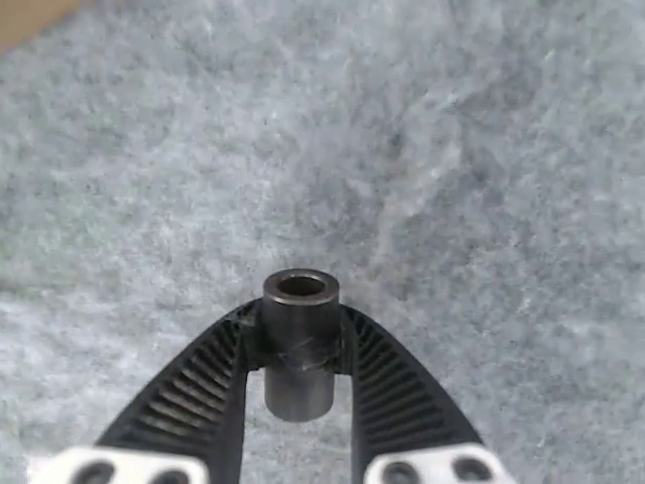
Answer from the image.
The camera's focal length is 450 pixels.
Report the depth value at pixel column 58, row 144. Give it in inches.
around 5.3 in
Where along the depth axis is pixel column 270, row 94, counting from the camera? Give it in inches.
around 5.1 in
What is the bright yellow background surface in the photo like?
The background surface is mottled grey, not bright yellow.
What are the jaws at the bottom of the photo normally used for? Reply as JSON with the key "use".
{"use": "gripping and holding objects"}
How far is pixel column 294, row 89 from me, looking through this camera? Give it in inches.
around 5.1 in
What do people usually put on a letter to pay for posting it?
A postage stamp
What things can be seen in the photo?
There is a dark hollow cylinder, two black ribbed gripper fingers with white mounts, a mottled grey surface and a tan patch in the top left corner.
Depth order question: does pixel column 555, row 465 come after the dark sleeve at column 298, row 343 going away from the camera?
yep
